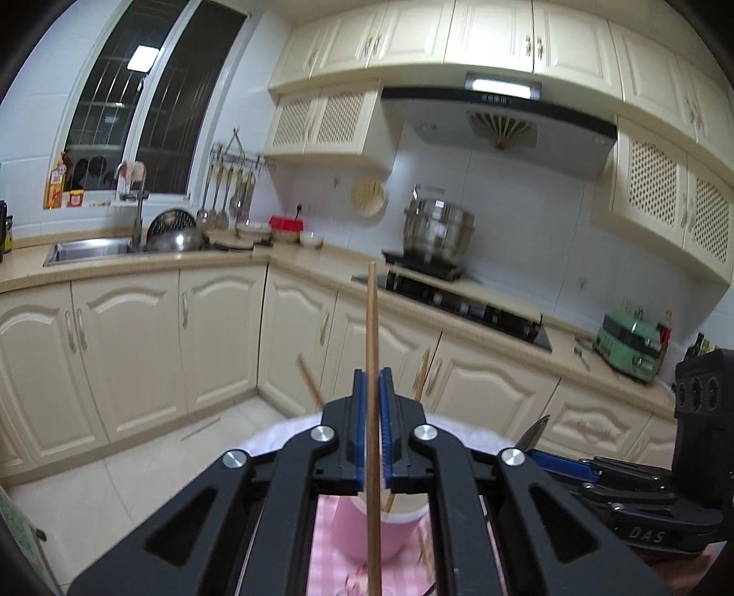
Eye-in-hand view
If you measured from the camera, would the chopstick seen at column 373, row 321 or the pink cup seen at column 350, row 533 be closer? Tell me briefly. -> It looks like the chopstick is nearer.
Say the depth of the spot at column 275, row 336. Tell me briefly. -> Approximately 124.8cm.
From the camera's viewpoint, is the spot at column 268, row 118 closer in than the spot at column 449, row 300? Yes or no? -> no
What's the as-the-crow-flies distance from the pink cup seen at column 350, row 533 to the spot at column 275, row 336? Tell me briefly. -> Best guess: 113.4cm.
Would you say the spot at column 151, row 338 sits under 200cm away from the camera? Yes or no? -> yes
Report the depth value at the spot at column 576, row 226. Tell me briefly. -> The spot at column 576, row 226 sits about 102.2cm away.
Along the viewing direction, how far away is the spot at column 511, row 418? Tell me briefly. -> It's about 76.4cm away.
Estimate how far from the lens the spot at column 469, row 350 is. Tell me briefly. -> Looks like 81.5cm.
